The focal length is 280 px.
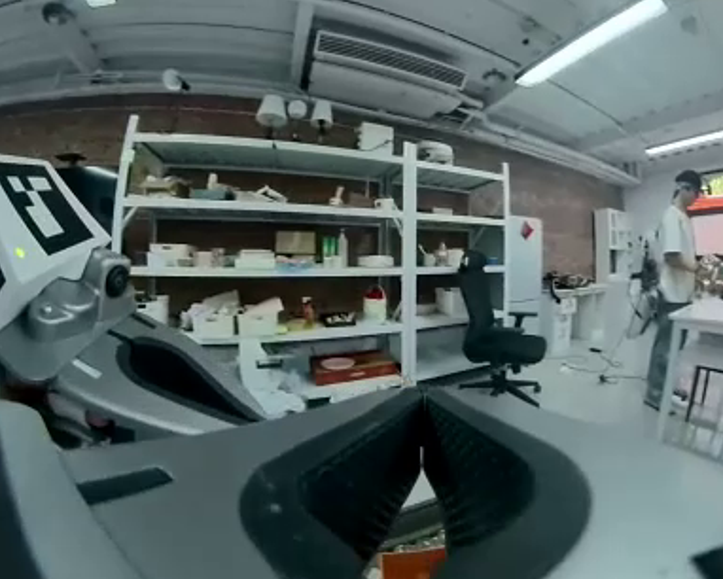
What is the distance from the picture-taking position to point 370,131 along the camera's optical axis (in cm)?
199.8

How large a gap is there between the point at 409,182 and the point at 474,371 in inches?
71.51

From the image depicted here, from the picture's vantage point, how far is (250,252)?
1867 millimetres

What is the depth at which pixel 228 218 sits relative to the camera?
7.400 ft

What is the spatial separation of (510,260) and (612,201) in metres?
3.490

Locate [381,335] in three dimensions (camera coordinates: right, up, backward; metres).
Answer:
(0.184, -0.446, -2.752)

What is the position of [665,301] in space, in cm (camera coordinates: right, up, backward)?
(196.5, -16.0, -124.1)

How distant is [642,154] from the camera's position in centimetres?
284.5

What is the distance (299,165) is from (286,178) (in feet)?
0.797

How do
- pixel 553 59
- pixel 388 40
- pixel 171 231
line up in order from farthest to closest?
1. pixel 171 231
2. pixel 388 40
3. pixel 553 59

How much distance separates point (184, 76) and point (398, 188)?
2247 mm

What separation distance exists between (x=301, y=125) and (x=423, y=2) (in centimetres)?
129.6

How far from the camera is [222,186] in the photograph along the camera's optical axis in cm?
190.2

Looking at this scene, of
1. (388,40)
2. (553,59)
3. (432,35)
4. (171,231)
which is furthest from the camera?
(171,231)

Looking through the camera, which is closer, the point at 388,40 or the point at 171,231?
the point at 388,40

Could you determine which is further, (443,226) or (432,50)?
(443,226)

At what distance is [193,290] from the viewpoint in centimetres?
228.2

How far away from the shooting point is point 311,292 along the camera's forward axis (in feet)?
8.350

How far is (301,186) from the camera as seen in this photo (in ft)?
8.071

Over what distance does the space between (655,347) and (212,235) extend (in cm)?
346.3

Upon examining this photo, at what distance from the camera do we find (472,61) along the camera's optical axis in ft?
6.360

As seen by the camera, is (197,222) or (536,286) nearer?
(197,222)

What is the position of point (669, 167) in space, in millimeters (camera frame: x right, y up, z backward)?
(4875, 1860, -2659)
